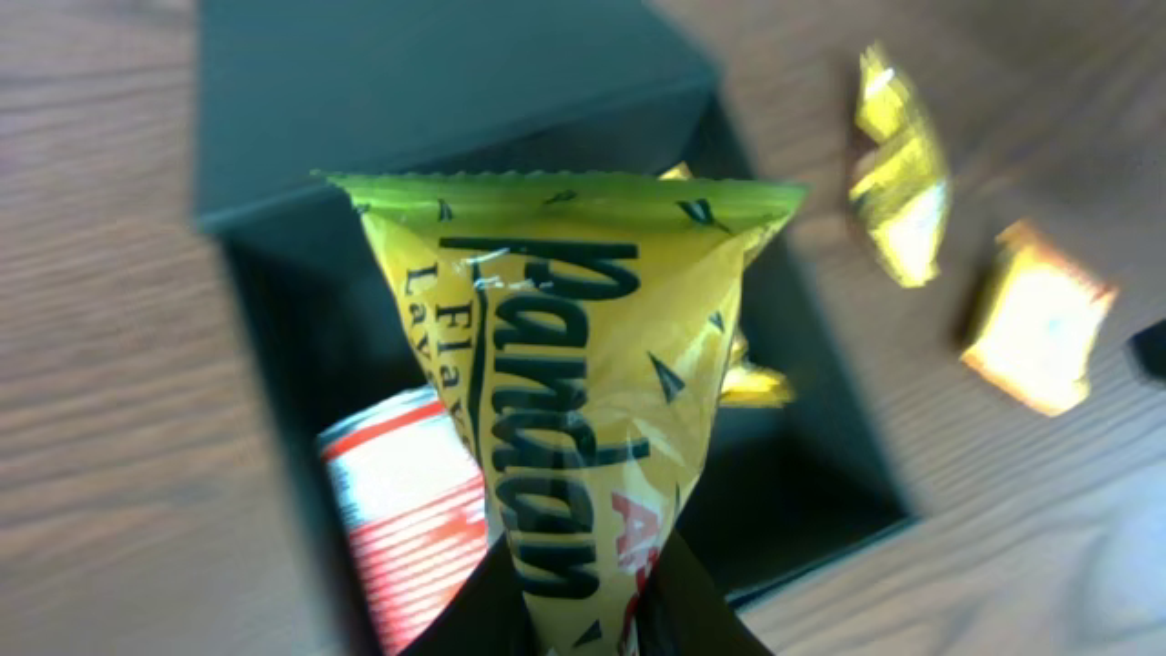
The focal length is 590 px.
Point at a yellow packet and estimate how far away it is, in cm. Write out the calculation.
Pixel: (1050, 301)
Opposite edges: (988, 303), (1094, 336)
Apparent size = √((1094 − 988)² + (336 − 303)²) = 111 px
Physical size ≈ 5.5 cm
Distance from the camera = focal length × physical size / apparent size = 590 × 5.5 / 111 = 29.2 cm
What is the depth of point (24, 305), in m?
0.259
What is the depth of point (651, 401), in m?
0.068
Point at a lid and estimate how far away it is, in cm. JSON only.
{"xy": [357, 84], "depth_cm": 22.8}
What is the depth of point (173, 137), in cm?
28.4
